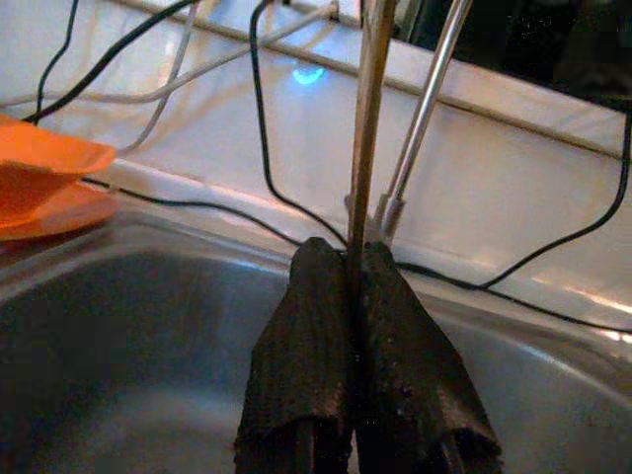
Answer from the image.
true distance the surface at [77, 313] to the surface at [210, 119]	24.5 centimeters
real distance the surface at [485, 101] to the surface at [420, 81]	7.2 centimeters
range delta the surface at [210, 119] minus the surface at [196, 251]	7.1 centimeters
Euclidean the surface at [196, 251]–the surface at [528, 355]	33.6 centimeters
